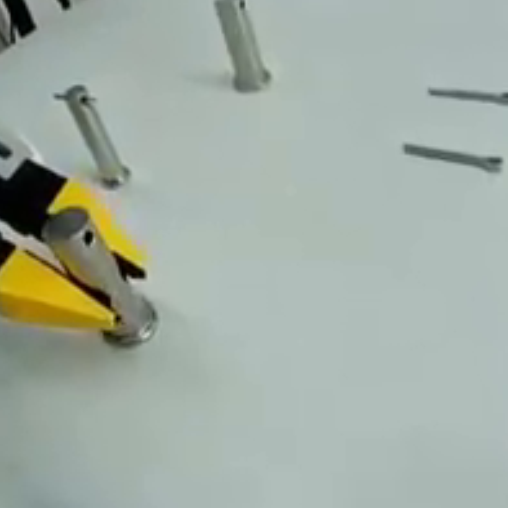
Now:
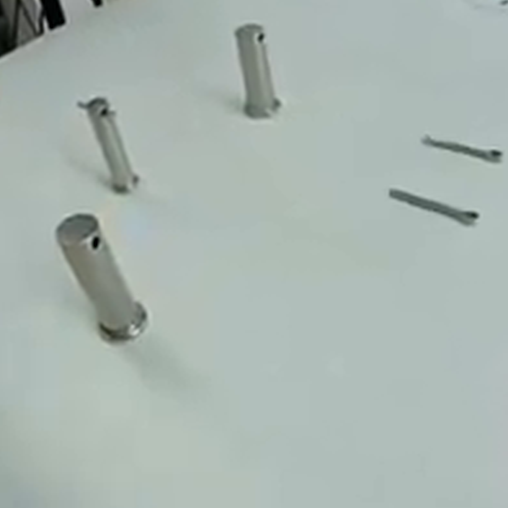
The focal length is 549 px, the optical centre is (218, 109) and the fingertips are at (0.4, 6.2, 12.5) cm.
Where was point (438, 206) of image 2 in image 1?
[456, 155]
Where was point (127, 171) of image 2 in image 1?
[116, 163]
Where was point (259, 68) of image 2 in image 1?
[244, 39]
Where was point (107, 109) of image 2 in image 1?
[86, 96]
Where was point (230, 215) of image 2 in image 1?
[231, 194]
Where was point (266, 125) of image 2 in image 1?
[259, 98]
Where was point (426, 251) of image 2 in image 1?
[443, 210]
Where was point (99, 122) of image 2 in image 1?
[80, 112]
